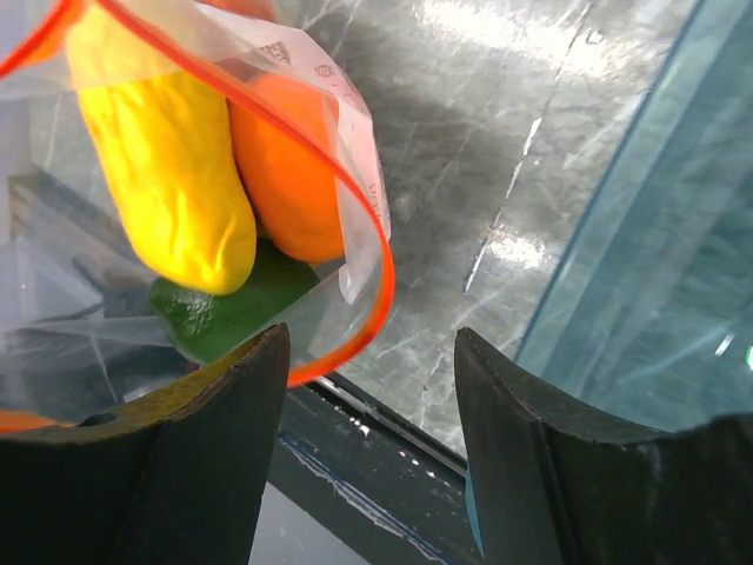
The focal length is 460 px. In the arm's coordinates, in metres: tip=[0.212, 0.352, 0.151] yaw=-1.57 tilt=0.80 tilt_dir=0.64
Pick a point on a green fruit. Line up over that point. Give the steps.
Green fruit: pixel (207, 324)
Where the gripper would land: (506, 258)
Gap right in the picture ≈ -0.089 m
Gap up in the picture ≈ -0.014 m
Picture right, in the arm's axes = (cos(yaw), sin(yaw)) = (cos(-1.57), sin(-1.57)) = (0.001, -1.000)
Picture up, in the arm's axes = (-sin(yaw), cos(yaw)) = (1.000, 0.001)
Move = gap right × picture right + gap up × picture up = -0.089 × (0.001, -1.000) + (-0.014) × (1.000, 0.001) = (-0.014, 0.089) m
Goal = tip + move = (0.212, 0.352) + (-0.014, 0.089) = (0.198, 0.441) m
Distance to move = √((-0.014)² + 0.089²) = 0.090 m
Lined up already (within 0.02 m)? 0.090 ≥ 0.02, so no
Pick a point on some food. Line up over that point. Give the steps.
Food: pixel (160, 128)
Where the gripper would land: (506, 258)
Gap right in the picture ≈ -0.065 m
Gap up in the picture ≈ 0.066 m
Picture right, in the arm's axes = (cos(yaw), sin(yaw)) = (cos(-1.57), sin(-1.57)) = (0.001, -1.000)
Picture up, in the arm's axes = (-sin(yaw), cos(yaw)) = (1.000, 0.001)
Move = gap right × picture right + gap up × picture up = -0.065 × (0.001, -1.000) + 0.066 × (1.000, 0.001) = (0.066, 0.065) m
Goal = tip + move = (0.212, 0.352) + (0.066, 0.065) = (0.278, 0.417) m
Distance to move = √(0.066² + 0.065²) = 0.093 m
Lined up already (within 0.02 m)? 0.093 ≥ 0.02, so no
